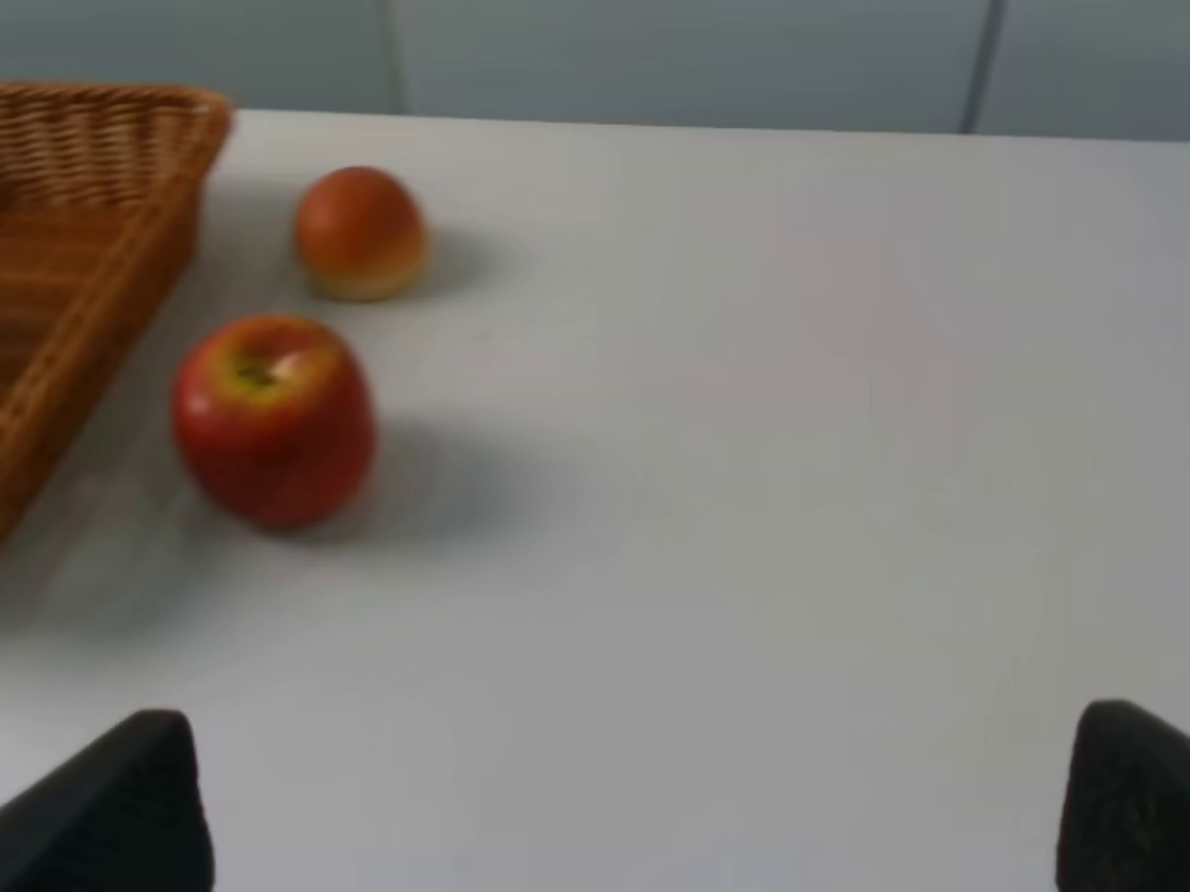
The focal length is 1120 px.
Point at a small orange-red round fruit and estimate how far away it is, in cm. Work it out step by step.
Pixel: (363, 235)
Endpoints: (292, 234), (426, 234)
Size in the image = 426 - 292 = 134 px
Actual size ≈ 6.5 cm
Depth = focal length × actual size / size in the image = 1120 × 6.5 / 134 = 54.3 cm
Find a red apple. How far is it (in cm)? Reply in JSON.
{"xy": [277, 420], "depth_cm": 42.6}
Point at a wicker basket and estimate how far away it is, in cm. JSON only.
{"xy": [75, 242], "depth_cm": 59.0}
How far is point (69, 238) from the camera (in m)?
0.592
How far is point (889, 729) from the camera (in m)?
0.403
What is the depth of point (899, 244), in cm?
58.4
